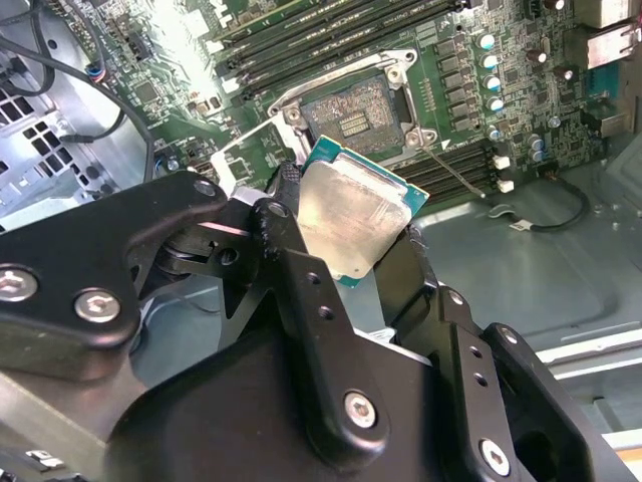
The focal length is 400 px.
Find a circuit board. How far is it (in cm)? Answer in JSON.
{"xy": [204, 67], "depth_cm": 25.5}
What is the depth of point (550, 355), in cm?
18.6
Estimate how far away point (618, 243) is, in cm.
22.7
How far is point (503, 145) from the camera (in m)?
0.264
